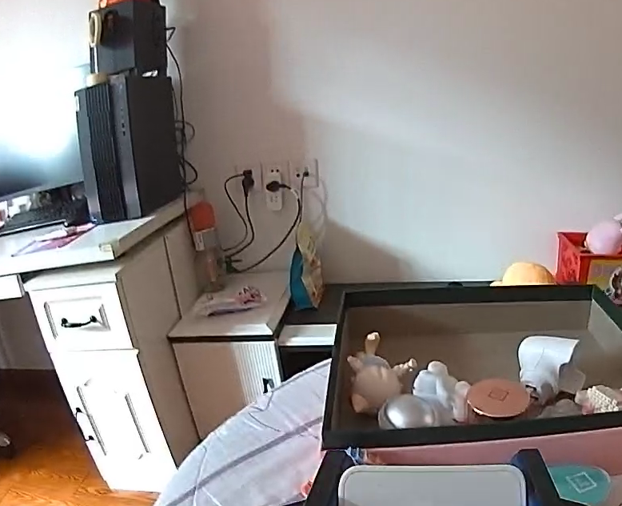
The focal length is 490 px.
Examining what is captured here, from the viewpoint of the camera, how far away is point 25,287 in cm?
110.0

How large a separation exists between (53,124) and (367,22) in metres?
1.009

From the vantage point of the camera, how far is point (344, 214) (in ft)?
4.887

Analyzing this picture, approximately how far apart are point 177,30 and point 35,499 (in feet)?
4.930

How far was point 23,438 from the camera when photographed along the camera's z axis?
5.159 feet

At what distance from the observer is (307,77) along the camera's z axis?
139.3 cm

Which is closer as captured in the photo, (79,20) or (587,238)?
(587,238)

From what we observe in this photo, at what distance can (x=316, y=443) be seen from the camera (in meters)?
0.371

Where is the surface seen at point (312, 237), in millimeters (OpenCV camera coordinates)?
(3, -46, 1468)

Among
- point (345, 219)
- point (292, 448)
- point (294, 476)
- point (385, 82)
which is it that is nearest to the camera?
point (294, 476)

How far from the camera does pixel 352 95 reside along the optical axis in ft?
4.545

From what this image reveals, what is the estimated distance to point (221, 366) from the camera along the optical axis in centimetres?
126.2

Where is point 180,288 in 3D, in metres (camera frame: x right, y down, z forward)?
(-0.369, 0.088, 1.351)

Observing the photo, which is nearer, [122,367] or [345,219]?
[122,367]

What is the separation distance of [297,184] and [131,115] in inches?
21.57

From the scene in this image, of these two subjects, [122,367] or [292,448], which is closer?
[292,448]

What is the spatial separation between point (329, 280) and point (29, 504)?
124.0 cm

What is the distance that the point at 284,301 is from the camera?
1.347 meters

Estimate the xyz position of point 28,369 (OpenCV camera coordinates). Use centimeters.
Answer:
(-132.4, 44.9, 194.8)

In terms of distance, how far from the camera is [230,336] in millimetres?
1223

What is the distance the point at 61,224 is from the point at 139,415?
624 millimetres

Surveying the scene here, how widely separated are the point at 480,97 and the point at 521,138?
0.175 metres

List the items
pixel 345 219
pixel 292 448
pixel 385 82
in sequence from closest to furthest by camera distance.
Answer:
pixel 292 448 < pixel 385 82 < pixel 345 219
